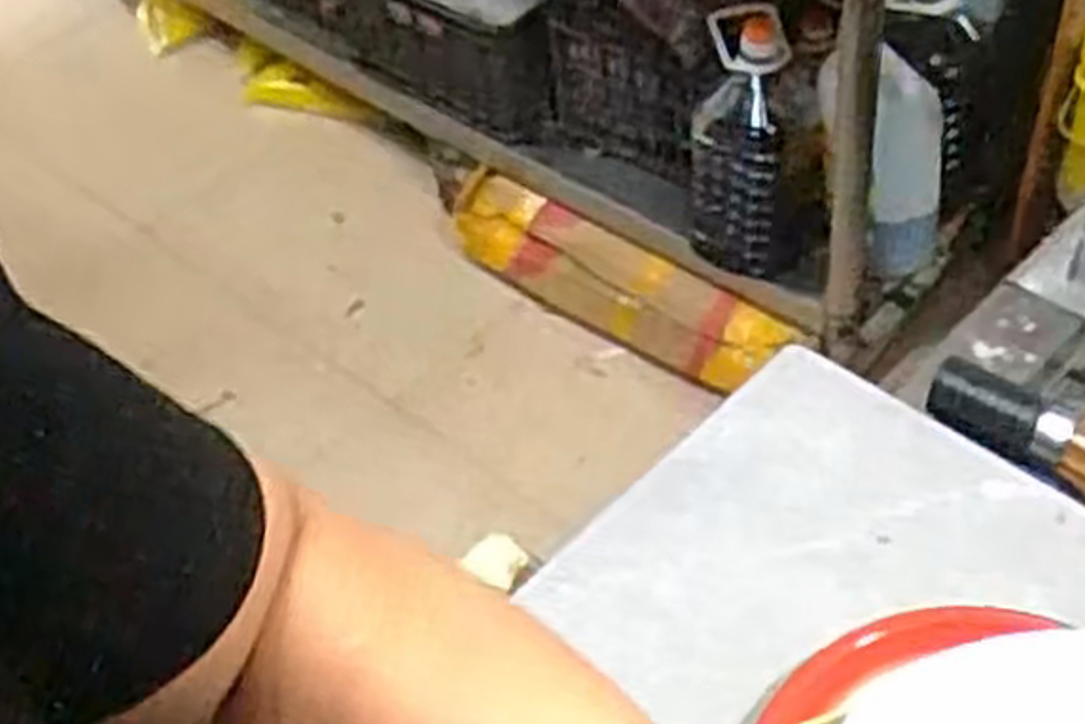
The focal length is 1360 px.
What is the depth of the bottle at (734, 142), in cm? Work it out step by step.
Edge pixels: (744, 4), (737, 276)
Physical size ≈ 34.9 cm
Apparent size = √((744 - 737)² + (276 - 4)²) = 272 px
Distance = focal length · physical size / apparent size = 1360 · 34.9 / 272 = 174.5 cm
